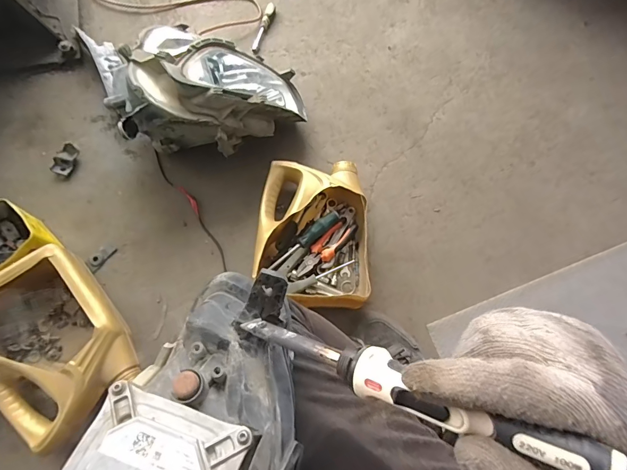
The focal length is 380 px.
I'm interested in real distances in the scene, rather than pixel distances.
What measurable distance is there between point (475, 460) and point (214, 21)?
110.9 centimetres

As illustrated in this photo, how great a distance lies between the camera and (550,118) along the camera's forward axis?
904 millimetres

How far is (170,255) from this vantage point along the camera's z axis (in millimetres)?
758

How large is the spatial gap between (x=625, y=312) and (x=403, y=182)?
0.510 metres

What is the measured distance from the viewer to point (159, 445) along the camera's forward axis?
0.743 ft

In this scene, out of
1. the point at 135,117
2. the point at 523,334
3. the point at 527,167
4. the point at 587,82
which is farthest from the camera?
the point at 587,82

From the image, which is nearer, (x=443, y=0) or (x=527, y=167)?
(x=527, y=167)

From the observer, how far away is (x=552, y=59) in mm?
971

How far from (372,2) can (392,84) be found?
287mm

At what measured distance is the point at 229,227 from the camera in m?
0.782

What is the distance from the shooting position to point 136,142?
84.3 centimetres

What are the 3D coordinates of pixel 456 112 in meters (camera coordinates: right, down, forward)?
(0.344, -0.296, 0.907)

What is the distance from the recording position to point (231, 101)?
681 mm

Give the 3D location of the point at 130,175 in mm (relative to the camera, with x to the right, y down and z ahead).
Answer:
(-398, -130, 819)

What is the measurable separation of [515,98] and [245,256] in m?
0.757

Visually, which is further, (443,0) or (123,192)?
(443,0)

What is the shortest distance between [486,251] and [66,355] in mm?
839

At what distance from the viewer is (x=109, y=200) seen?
2.601 ft

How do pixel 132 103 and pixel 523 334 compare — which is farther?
pixel 132 103

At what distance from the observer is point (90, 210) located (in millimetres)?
781

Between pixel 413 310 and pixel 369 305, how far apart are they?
0.279 feet

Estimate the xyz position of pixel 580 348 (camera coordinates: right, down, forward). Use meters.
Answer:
(0.128, 0.055, 0.181)

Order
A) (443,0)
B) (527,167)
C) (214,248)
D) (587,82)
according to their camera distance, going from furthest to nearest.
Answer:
(443,0)
(587,82)
(527,167)
(214,248)
